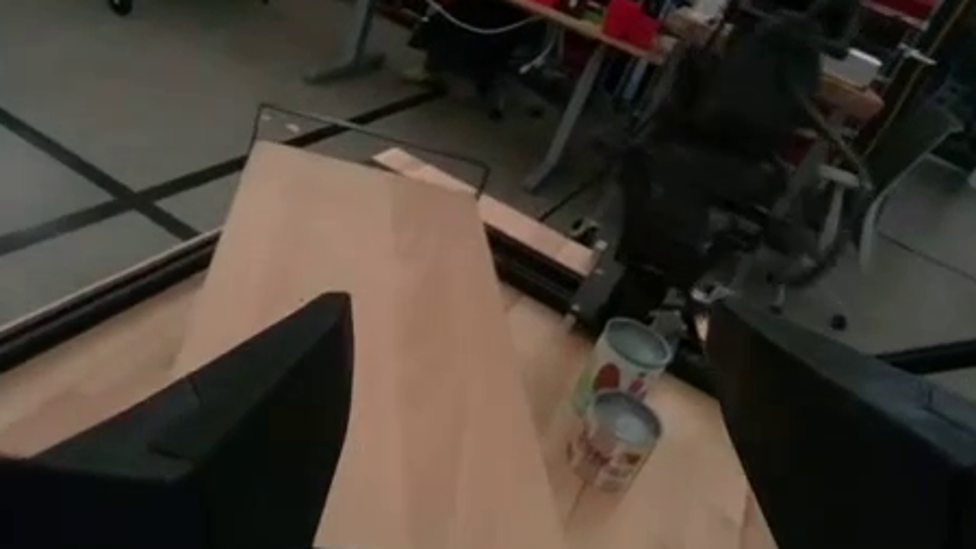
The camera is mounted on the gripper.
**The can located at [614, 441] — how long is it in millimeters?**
82

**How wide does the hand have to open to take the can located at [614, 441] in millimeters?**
56

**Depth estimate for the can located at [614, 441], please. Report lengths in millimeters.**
566

